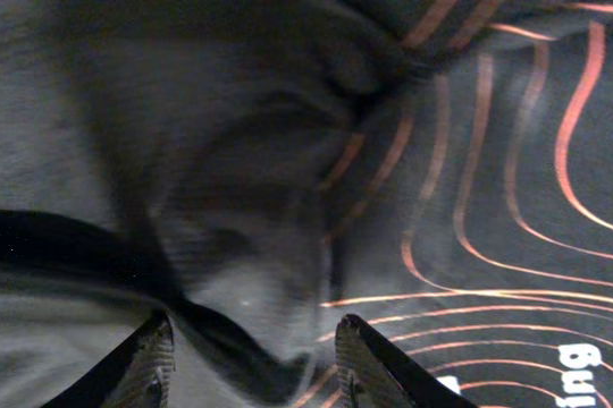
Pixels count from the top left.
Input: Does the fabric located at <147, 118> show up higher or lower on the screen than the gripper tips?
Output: higher
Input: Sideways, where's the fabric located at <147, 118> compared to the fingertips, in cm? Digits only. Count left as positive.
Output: 2.4
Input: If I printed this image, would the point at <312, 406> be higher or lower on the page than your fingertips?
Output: lower
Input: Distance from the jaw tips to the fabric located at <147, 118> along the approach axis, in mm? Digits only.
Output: 15
